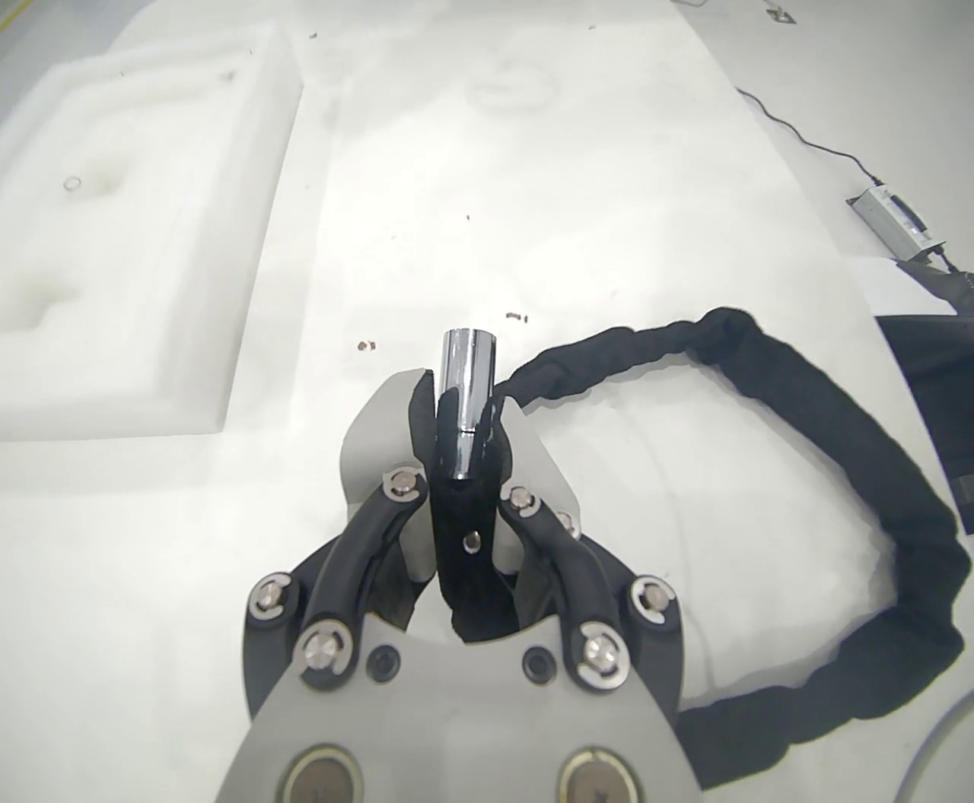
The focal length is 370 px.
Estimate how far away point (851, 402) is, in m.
0.144
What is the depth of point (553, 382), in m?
0.165
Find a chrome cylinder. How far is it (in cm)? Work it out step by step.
Location: (465, 377)
Edge pixels: (438, 402), (489, 405)
Apparent size = √((489 − 438)² + (405 − 402)²) = 51 px
Actual size ≈ 1.7 cm
Depth = focal length × actual size / apparent size = 370 × 1.7 / 51 = 12.3 cm
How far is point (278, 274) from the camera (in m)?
0.209
